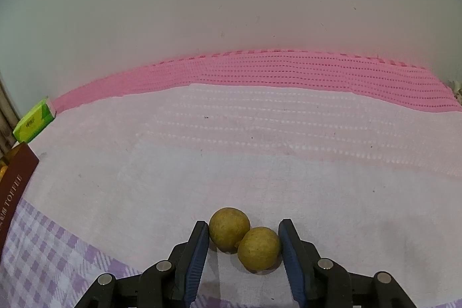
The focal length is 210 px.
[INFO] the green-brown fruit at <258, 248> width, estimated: 2 centimetres
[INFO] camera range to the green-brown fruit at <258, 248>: 10 centimetres
